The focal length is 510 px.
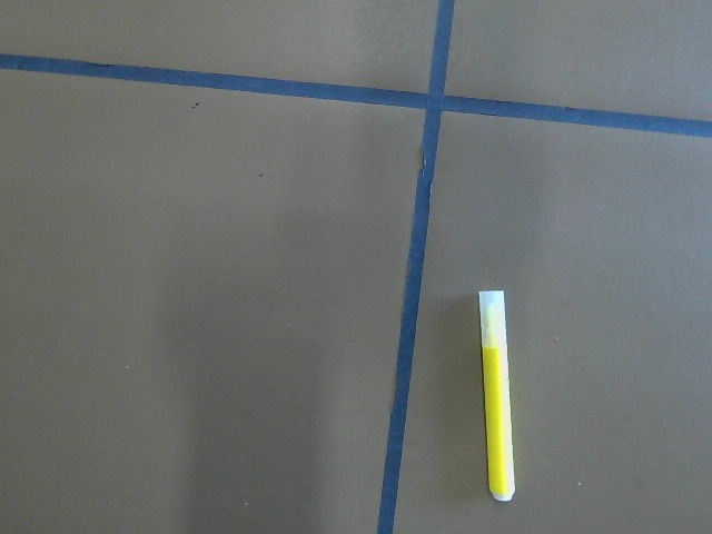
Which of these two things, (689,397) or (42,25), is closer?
(689,397)

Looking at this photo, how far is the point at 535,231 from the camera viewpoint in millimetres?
336

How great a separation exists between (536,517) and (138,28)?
1.381 ft

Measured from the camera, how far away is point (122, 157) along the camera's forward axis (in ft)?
1.145

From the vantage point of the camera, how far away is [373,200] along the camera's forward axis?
0.341m

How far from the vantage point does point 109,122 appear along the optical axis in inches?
13.77

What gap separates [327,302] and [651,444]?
0.229 meters

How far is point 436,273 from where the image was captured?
339 millimetres

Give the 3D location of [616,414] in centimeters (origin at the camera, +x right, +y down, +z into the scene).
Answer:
(16.8, 9.7, 33.3)

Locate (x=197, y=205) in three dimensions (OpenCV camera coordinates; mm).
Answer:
(-108, -40, 346)

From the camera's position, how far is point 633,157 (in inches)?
13.16

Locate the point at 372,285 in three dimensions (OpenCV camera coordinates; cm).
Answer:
(1.0, 1.3, 34.1)

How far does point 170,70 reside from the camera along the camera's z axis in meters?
0.348

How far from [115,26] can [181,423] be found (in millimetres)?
274

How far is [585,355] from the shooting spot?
33.4cm

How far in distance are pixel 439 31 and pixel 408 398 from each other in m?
0.244

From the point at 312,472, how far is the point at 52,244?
234 mm

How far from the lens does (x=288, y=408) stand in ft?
1.121

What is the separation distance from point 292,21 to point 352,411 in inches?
10.37
